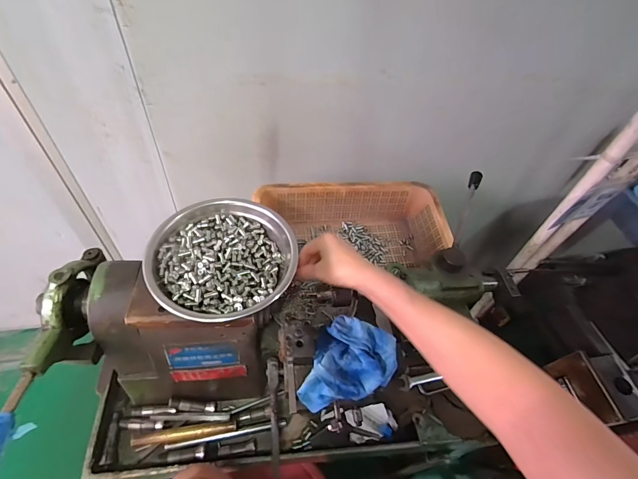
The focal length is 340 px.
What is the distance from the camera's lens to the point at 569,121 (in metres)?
0.962

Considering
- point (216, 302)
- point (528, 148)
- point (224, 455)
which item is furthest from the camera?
point (528, 148)

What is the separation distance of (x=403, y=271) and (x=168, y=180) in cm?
63.2

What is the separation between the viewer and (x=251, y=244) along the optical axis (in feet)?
1.470

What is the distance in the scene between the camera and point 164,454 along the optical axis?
1.795 ft

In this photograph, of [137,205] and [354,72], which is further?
[137,205]

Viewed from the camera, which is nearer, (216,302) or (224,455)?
(216,302)

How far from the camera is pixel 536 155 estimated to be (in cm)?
107.2

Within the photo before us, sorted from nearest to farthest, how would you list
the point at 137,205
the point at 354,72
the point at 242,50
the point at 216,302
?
the point at 216,302 < the point at 242,50 < the point at 354,72 < the point at 137,205

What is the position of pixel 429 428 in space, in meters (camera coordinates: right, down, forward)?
(0.187, 0.320, 0.600)

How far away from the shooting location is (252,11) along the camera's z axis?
1.931 feet

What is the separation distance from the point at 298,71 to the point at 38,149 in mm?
593

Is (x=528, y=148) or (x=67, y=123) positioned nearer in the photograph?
(x=67, y=123)

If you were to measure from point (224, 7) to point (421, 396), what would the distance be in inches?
29.97

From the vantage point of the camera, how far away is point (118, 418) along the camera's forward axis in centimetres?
57.5

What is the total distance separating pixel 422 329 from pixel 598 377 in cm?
54.2

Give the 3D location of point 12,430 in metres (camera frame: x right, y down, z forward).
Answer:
(-0.330, 0.204, 0.361)

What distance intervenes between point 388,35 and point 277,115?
0.281m

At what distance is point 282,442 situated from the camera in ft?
1.909

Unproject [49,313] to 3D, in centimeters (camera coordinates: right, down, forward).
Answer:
(-33.5, 9.1, 41.5)

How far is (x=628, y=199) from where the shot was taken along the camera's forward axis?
0.918m

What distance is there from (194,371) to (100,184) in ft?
1.900

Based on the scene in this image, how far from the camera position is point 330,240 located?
453mm
